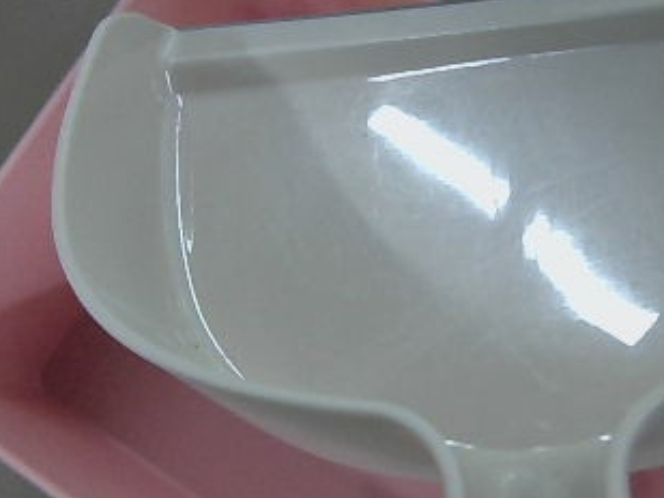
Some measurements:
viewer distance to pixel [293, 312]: 9.8 in
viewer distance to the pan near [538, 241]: 9.7 in
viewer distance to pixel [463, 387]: 9.1 in
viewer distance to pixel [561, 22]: 10.3 in
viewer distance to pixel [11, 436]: 16.9 in
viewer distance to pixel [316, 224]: 10.3 in
